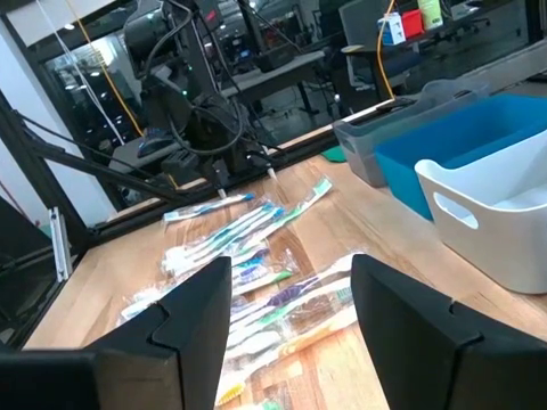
Would you say the spot at 410,214 is behind the spot at 367,380, depth-wise, from the camera's view?
yes
Checking: how far is the spot at 264,281 from my camera right now? Roughly is fine.
Roughly 17 inches from the viewpoint.
From where this photo was taken, how far away is the spot at 546,260? Roughly is fine.
Roughly 10 inches from the viewpoint.
From where this photo was taken, how far away is the spot at 417,272? Roughly is fine.
Approximately 14 inches.
Say which is nearer to the lens: the spot at 10,43 or the spot at 187,253.
It looks like the spot at 187,253 is nearer.
Give the 3D distance separating the spot at 367,380 and the spot at 417,272. Roughly is fine.
Estimated: 5 inches.
How far is the spot at 410,214 located from the spot at 10,43? Roughly is fine.
About 162 inches.
